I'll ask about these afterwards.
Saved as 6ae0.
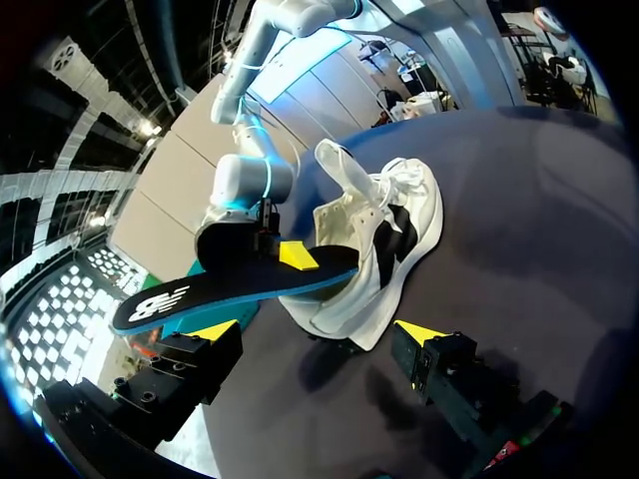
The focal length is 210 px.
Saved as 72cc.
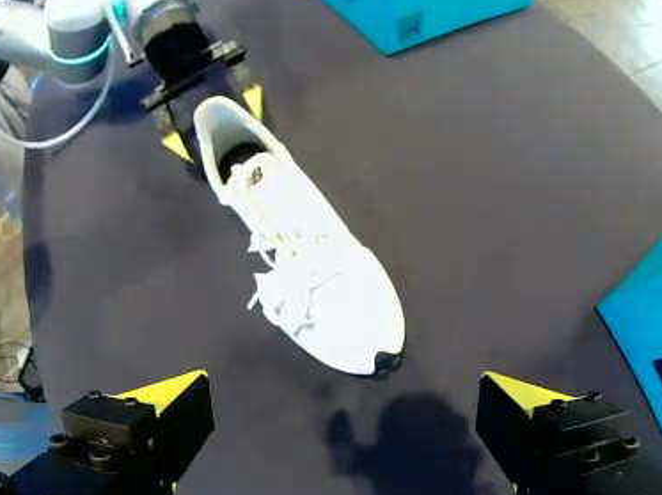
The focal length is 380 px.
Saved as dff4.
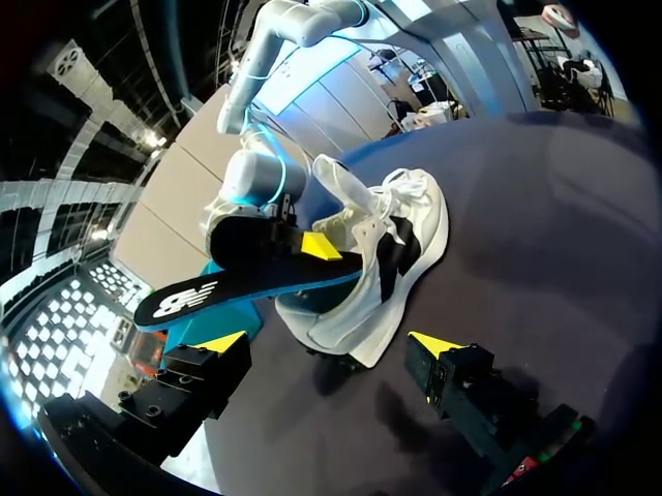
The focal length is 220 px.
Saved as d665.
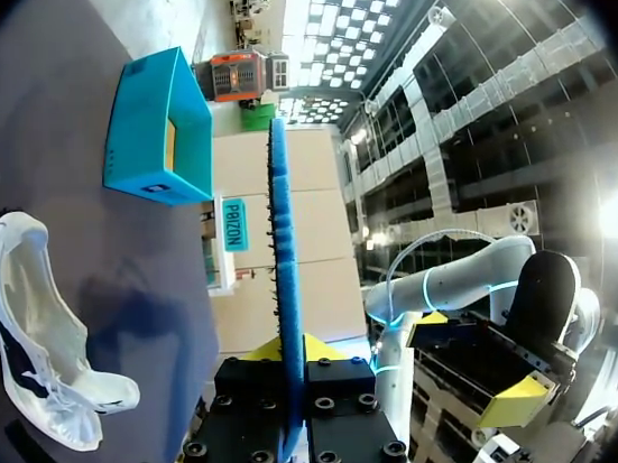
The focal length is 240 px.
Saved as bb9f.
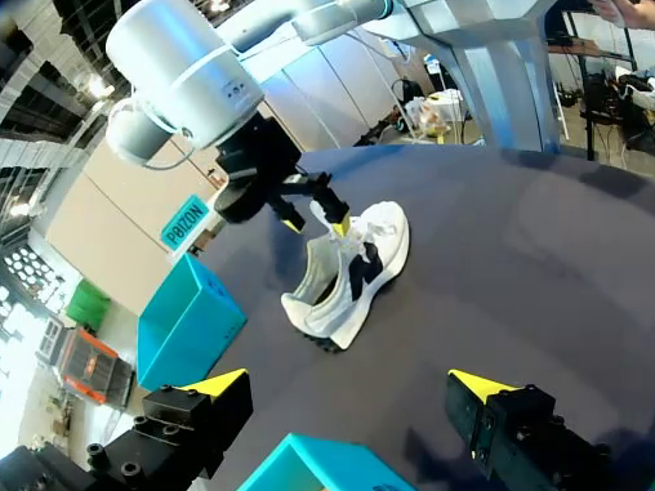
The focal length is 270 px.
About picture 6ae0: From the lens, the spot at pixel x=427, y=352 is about 6.9 centimeters away.
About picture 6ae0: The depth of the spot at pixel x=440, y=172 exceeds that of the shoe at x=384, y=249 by 9.0 centimeters.
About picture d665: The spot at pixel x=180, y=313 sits 61.8 centimeters from the camera.
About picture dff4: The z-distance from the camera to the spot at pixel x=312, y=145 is 216.7 centimeters.
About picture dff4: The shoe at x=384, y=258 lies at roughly 21.5 centimeters from the camera.
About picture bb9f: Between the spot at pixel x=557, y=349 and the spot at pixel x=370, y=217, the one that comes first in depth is the spot at pixel x=557, y=349.
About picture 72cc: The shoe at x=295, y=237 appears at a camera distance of 30.0 centimeters.
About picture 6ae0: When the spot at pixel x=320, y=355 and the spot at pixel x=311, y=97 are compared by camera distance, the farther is the spot at pixel x=311, y=97.
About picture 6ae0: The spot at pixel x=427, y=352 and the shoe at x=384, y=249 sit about 14.9 centimeters from each other.
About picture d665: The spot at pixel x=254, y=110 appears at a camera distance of 667.3 centimeters.
